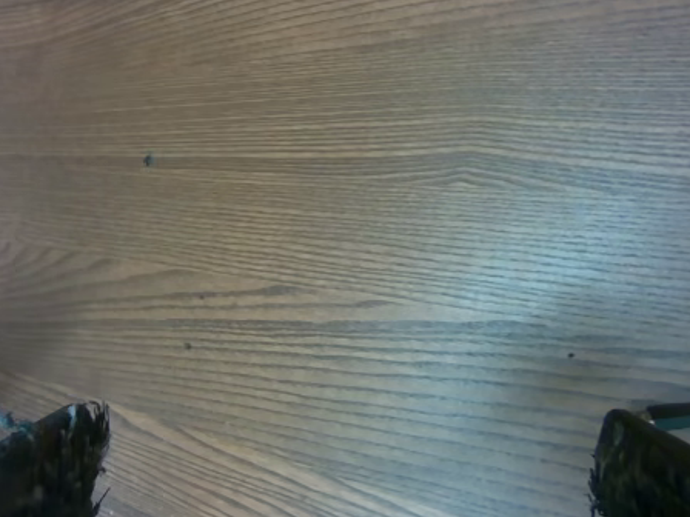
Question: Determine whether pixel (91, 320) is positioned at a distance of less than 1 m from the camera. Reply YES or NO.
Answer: YES

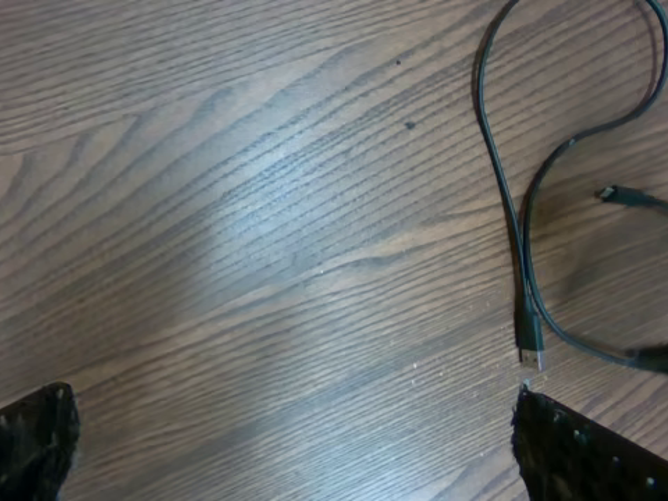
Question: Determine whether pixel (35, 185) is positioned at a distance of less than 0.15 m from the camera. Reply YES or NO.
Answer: NO

